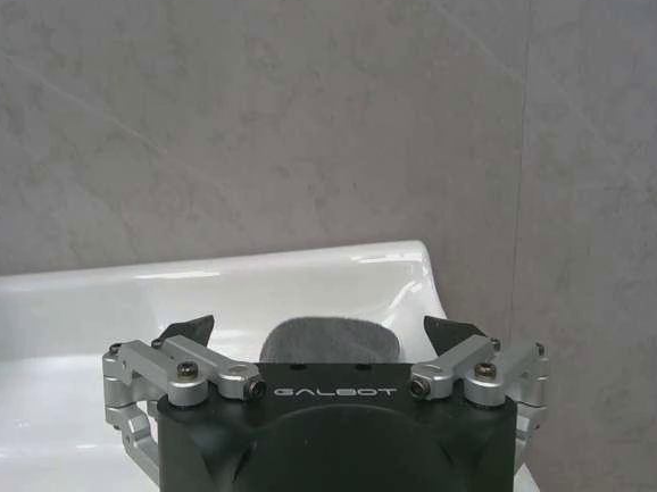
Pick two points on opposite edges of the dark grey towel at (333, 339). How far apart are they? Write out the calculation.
Actual span ≈ 8.5 cm
Endpoints: (265, 339), (398, 339)
Span in pixels = 398 − 265 = 133 px
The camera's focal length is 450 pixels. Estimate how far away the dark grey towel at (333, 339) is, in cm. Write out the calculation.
Depth = focal length × actual span / span in pixels = 450 × 8.5 / 133 = 28.8 cm
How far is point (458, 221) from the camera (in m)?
0.34
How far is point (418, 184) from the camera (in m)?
0.33
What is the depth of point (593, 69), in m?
0.30
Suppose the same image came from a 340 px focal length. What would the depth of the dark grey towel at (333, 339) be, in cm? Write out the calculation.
Depth = focal length × actual span / span in pixels = 340 × 8.5 / 133 = 21.7 cm
